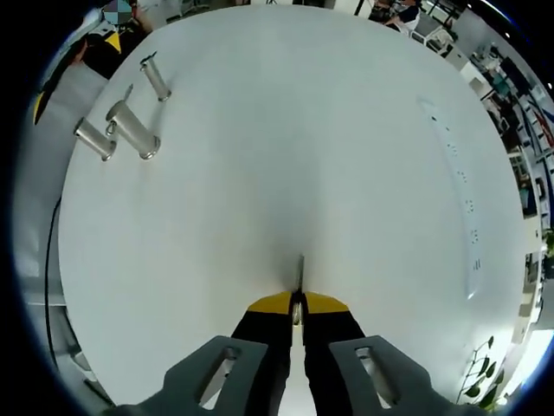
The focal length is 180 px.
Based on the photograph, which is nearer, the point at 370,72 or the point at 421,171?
the point at 421,171

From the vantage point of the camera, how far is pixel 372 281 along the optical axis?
133mm

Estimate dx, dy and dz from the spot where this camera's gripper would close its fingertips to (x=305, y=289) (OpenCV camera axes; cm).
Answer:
(0.9, -0.6, 0.2)

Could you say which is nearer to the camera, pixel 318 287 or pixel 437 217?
pixel 318 287

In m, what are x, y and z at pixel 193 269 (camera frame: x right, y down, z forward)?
(-0.071, 0.043, 0.122)

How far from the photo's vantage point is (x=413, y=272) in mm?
138

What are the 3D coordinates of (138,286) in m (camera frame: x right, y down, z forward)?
(-0.128, 0.063, 0.111)

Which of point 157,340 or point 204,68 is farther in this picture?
point 204,68

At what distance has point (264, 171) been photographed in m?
0.143

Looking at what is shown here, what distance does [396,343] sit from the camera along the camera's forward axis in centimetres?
12.2

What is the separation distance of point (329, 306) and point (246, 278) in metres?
0.064

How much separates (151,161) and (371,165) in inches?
8.17

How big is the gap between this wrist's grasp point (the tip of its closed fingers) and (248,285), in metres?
0.033

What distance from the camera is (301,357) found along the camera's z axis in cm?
11.5

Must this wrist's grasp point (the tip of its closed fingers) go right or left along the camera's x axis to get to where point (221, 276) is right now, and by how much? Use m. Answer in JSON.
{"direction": "left", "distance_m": 0.052}

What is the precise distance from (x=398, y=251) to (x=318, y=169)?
101mm

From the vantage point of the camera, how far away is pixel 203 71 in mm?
165

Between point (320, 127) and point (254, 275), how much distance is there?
13.8 cm

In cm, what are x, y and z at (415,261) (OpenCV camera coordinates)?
(12.1, 4.6, 14.0)

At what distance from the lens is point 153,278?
0.115 m

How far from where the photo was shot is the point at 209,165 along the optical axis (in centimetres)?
14.0

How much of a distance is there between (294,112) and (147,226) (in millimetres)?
169

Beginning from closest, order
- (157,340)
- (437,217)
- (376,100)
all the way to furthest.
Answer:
(157,340)
(437,217)
(376,100)

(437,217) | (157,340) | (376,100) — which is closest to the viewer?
(157,340)

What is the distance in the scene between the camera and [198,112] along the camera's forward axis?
5.91 inches

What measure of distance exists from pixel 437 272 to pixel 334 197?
0.469 ft

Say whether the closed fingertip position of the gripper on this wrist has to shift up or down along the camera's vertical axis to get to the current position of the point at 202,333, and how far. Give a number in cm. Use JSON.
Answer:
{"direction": "down", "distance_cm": 3.2}
